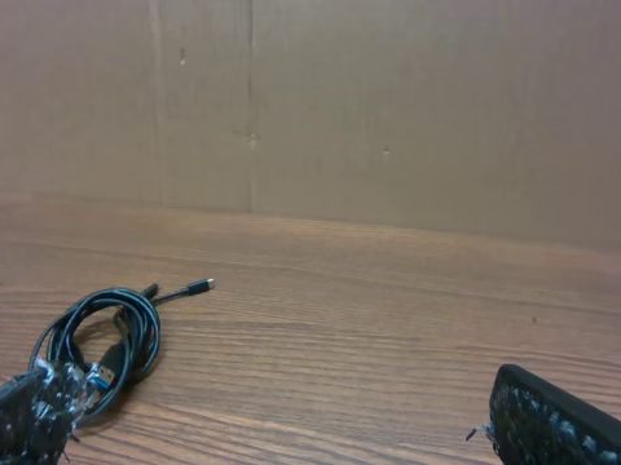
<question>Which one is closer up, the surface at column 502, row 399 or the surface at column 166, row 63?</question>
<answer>surface at column 502, row 399</answer>
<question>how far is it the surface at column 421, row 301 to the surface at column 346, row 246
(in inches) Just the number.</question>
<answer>5.6</answer>
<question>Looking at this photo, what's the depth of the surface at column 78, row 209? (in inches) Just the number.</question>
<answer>25.0</answer>
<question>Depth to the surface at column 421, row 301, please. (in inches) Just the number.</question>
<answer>17.9</answer>
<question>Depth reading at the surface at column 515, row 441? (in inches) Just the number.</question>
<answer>3.5</answer>
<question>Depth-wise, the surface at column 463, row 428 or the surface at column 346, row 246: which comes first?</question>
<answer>surface at column 463, row 428</answer>
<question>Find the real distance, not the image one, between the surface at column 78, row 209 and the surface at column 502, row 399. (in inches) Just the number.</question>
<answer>26.8</answer>
